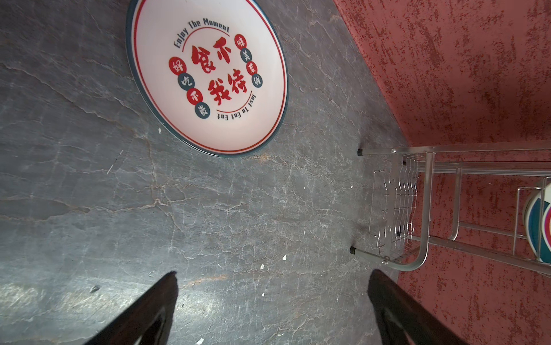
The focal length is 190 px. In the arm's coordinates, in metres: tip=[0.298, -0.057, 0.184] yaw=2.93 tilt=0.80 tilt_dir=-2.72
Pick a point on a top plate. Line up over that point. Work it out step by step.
Top plate: pixel (207, 61)
Going straight down, the gripper lands at: (179, 213)
Error right in the image ~ 0.032 m
Error up in the image ~ 0.171 m
Image right, in the arm's axes = (cos(yaw), sin(yaw)) = (cos(2.93), sin(2.93)) = (-0.978, 0.210)
Image up, in the arm's axes = (-sin(yaw), cos(yaw)) = (-0.210, -0.978)
Move = error right * image right + error up * image up = 0.032 * (-0.978, 0.210) + 0.171 * (-0.210, -0.978) = (-0.067, -0.161) m
Target = tip + move = (0.298, -0.057) + (-0.067, -0.161) = (0.231, -0.218) m
Distance to move = sqrt((-0.067)**2 + (-0.161)**2) = 0.174 m
Already lined up (within 0.02 m)? 0.174 >= 0.02, so no
